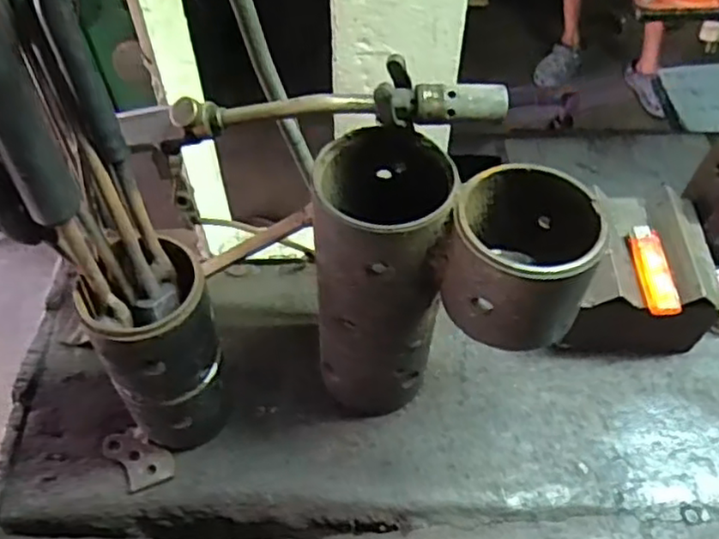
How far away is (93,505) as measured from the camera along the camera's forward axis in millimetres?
511

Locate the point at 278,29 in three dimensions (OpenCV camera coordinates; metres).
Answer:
(-0.103, -0.303, 0.851)

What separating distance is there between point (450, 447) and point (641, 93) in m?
1.871

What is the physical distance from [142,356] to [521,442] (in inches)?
12.03

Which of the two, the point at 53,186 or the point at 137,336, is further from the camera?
the point at 137,336

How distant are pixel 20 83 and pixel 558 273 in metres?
0.290

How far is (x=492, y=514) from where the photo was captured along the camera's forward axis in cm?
51.2

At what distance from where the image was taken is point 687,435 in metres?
0.550

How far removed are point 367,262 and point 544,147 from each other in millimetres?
652

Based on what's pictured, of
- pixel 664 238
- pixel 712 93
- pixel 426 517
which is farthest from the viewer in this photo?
pixel 712 93

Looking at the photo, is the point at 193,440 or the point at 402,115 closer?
the point at 402,115

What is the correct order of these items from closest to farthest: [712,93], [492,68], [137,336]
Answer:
[137,336] → [712,93] → [492,68]

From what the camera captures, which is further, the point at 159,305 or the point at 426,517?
the point at 426,517

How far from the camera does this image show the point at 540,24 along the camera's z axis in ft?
7.876

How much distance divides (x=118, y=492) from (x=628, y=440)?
406 millimetres

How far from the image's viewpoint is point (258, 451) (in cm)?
53.8

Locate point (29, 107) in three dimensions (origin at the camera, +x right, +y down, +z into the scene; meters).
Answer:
(-0.163, -0.080, 0.333)

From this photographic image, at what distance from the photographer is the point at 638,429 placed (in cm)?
55.2

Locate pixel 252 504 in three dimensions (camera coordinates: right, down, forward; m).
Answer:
(-0.083, 0.182, 0.523)

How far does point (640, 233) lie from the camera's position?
0.563 meters

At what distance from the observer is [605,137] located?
1003 millimetres

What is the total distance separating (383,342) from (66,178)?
23.1 cm

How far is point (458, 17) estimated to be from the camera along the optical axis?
2.063 feet
